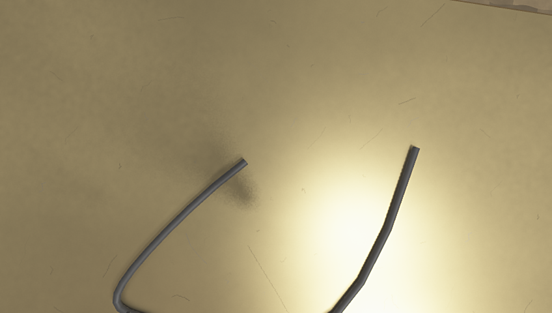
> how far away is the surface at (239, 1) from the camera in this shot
Roughly 214 millimeters from the viewpoint.
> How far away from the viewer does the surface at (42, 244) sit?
Looks like 213 millimeters.
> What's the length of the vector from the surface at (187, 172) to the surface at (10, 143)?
Looks like 115 millimeters.
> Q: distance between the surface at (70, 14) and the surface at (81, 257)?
160 millimeters or so.
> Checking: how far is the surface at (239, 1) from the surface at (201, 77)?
It comes to 56 millimeters.
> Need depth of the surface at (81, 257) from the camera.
Approximately 215 millimeters.
